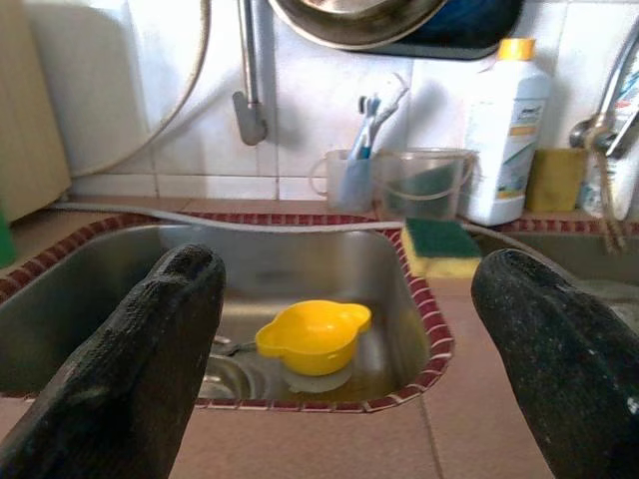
Query: would the yellow bowl be more than 300 millimeters across
True or false?
Result: False
